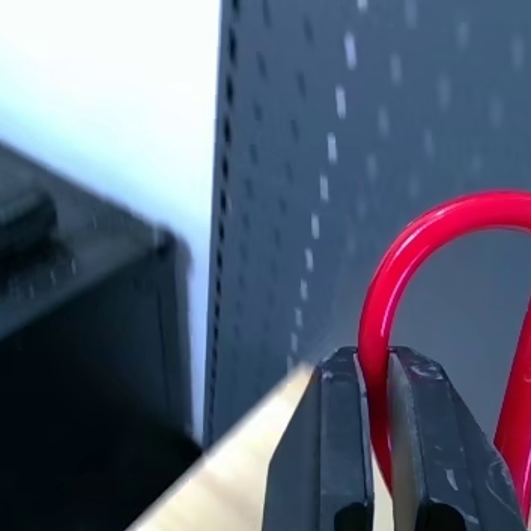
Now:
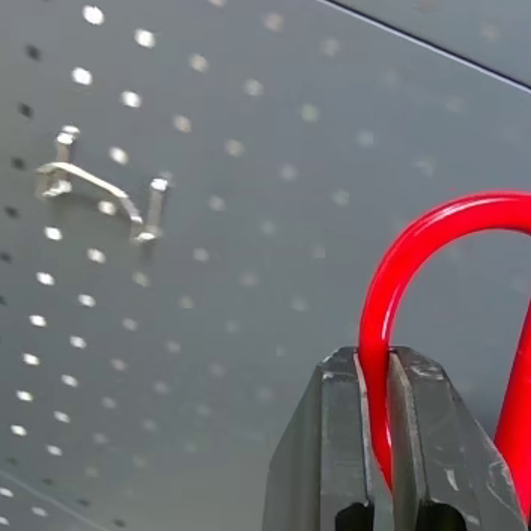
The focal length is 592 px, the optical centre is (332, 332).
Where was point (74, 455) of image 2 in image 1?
[393, 170]
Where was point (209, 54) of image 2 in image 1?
out of view
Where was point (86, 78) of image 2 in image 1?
out of view
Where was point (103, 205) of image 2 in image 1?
out of view
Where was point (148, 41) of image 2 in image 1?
out of view
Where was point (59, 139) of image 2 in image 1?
out of view
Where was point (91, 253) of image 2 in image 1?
out of view
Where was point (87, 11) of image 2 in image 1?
out of view
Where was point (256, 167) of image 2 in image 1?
out of view
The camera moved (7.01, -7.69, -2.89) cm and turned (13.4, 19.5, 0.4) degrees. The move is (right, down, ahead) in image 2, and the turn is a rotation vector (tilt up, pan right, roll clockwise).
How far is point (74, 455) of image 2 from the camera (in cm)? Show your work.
Same point in image 1: (393, 170)
Lens distortion: small
Without the rotation = (393, 170) rotated by (-13.4, -19.5, -0.4) degrees = (188, 312)
Parallax in y = 312 - 455 = -143 px
Pixels from centre = 312 - 332 = -20 px
Depth = (focal length * move down - pixels from centre * move ahead) / parallax = (592 * (-7.69) - (-20) * (-2.89)) / (-143) = (-4552.48 - 57.8) / (-143) = -4610.28 / (-143) = 32.2 cm
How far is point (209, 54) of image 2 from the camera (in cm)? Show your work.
Same point in image 1: out of view, so can't triangulate
Depth by eye ~ 22.5 cm
